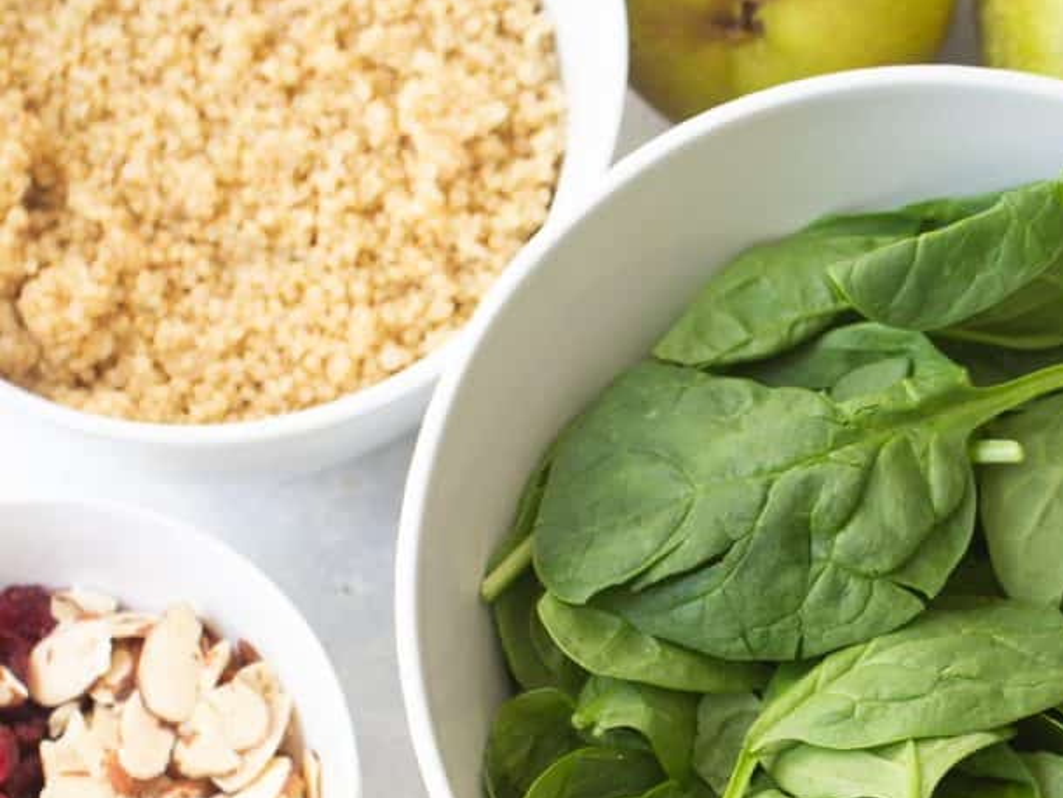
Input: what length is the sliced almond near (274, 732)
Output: 2.4 centimetres.
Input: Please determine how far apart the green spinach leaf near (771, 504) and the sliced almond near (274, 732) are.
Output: 11.9 centimetres.
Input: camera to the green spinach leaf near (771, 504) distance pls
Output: 52.2 centimetres.
